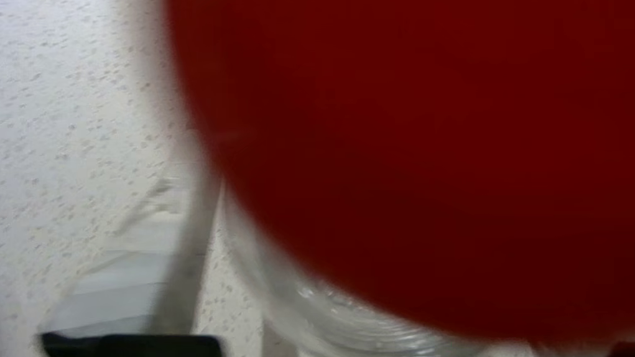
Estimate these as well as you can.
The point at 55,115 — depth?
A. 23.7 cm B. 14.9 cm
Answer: A
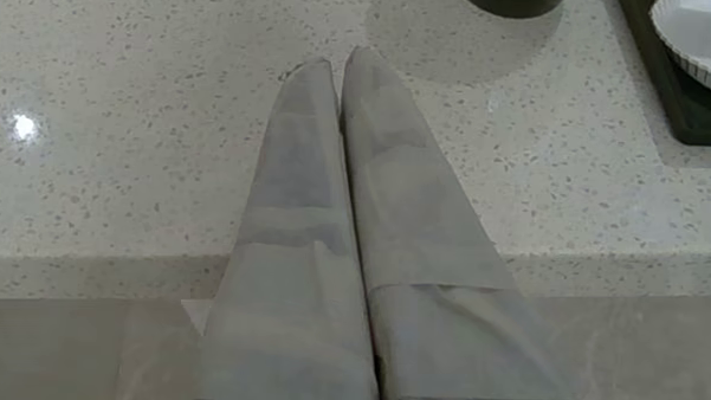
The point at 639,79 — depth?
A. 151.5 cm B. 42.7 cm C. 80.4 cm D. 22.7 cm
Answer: B
